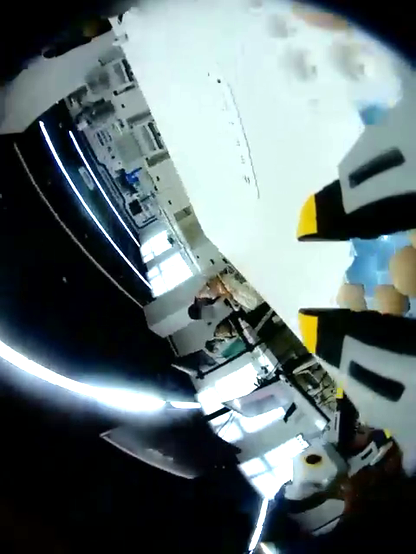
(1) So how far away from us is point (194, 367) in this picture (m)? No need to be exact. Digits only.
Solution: 1.7
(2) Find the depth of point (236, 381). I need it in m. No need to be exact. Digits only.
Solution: 3.8
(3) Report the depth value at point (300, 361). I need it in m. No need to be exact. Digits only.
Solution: 0.7
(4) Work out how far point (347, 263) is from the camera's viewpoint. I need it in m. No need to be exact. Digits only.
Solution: 0.2
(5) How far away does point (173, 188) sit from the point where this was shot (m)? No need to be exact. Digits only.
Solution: 2.2
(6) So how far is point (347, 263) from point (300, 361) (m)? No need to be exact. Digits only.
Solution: 0.7
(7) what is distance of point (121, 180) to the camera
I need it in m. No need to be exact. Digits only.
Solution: 4.2
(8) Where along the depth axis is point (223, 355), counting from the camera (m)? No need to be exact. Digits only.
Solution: 1.7
